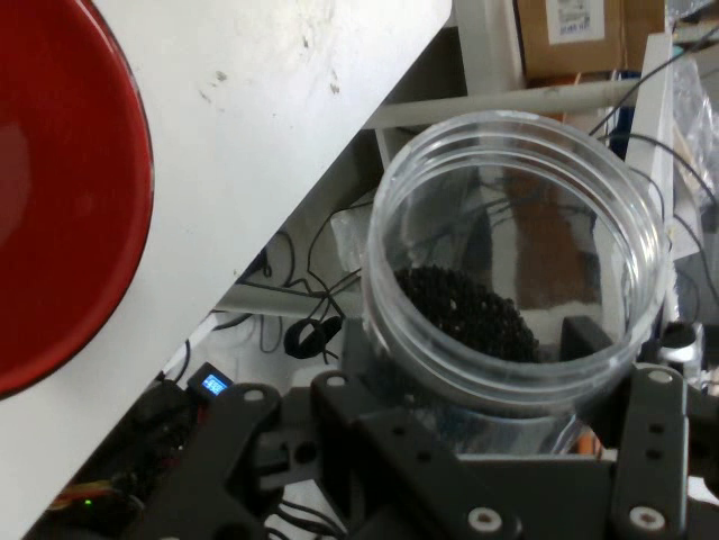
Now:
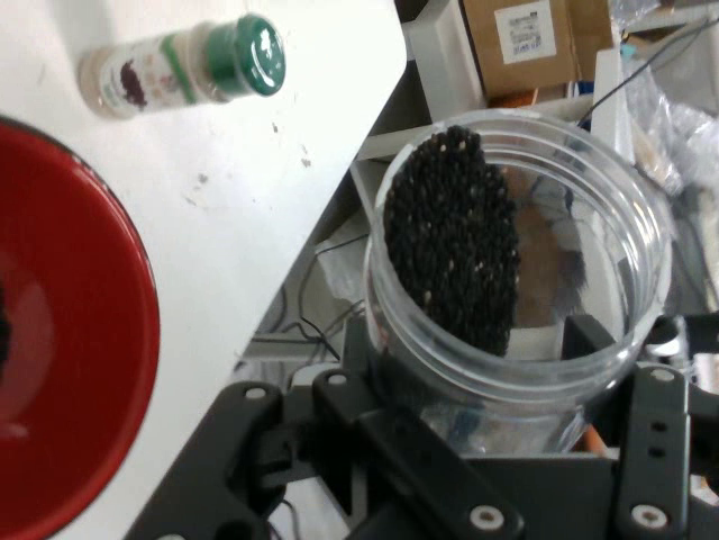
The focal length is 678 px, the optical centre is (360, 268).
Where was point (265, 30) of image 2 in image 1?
out of view
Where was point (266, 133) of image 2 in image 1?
[296, 45]
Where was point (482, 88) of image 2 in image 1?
[523, 67]
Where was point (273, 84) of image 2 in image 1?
out of view
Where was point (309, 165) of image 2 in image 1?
[337, 93]
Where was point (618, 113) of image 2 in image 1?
[664, 96]
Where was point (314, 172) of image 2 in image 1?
[341, 101]
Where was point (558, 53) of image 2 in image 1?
[606, 37]
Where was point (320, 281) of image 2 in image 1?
[332, 250]
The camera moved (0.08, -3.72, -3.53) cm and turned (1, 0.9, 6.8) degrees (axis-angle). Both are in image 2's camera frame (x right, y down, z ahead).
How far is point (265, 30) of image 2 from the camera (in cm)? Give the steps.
Same point in image 1: out of view, so can't triangulate
Depth ≈ 31.8 cm
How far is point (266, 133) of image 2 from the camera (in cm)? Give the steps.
Same point in image 1: (296, 45)
Lens distortion: small
With the camera's turn undone = (296, 45) rotated by (-1, -0.9, -6.8) degrees = (260, 67)
Disparity in y = 67 − 133 = -66 px
Pixels from centre = 67 − 268 = -201 px
Depth = (focal length × move down − pixels from centre × move ahead) / disparity = (678 × (-3.72) − (-201) × (-3.53)) / (-66) = (-2522.16 − 709.53) / (-66) = -3231.69 / (-66) = 49.0 cm
